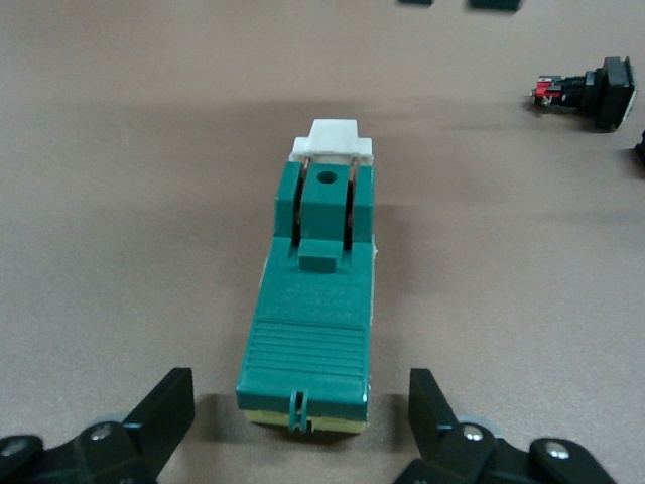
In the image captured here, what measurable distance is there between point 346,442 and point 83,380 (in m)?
0.11

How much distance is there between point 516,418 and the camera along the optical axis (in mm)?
146

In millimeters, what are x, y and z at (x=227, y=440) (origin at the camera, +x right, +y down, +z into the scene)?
(-36, 70, 141)

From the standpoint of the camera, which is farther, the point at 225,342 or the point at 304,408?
the point at 225,342

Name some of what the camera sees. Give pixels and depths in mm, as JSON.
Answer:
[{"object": "switch", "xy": [313, 301], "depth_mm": 145}]

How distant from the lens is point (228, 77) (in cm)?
34.7

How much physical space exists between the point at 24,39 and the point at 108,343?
420 millimetres

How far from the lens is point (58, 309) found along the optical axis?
0.591ft

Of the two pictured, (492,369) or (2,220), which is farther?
(2,220)

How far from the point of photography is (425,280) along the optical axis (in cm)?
19.1

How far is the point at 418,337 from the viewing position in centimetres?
17.0

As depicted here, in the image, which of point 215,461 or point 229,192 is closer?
point 215,461

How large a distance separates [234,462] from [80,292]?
0.370ft

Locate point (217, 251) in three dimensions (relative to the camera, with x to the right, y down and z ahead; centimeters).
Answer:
(-5.7, 0.3, 20.4)

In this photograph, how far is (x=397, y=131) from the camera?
0.933 ft

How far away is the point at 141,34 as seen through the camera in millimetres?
421

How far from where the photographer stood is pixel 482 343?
16.8 centimetres

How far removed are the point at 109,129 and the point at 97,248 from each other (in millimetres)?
126
